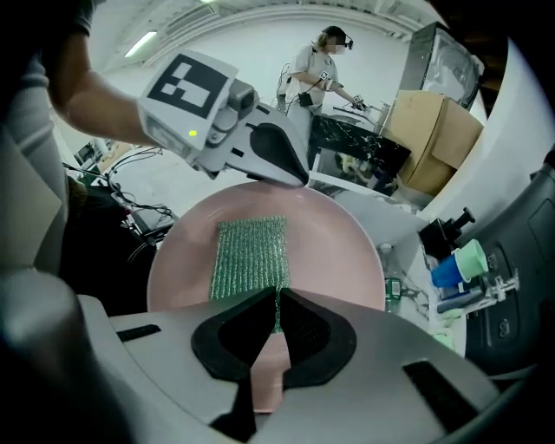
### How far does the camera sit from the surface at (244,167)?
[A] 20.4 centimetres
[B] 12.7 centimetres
B

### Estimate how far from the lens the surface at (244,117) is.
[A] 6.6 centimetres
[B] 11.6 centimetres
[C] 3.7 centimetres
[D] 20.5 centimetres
B

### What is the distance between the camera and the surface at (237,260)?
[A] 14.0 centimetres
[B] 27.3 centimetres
A

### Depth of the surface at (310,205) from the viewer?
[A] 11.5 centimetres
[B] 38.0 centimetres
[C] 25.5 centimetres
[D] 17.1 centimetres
D

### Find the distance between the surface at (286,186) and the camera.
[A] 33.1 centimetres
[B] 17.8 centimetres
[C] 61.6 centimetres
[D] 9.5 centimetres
B

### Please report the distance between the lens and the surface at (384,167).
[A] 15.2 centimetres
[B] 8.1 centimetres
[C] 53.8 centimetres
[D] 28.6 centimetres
C

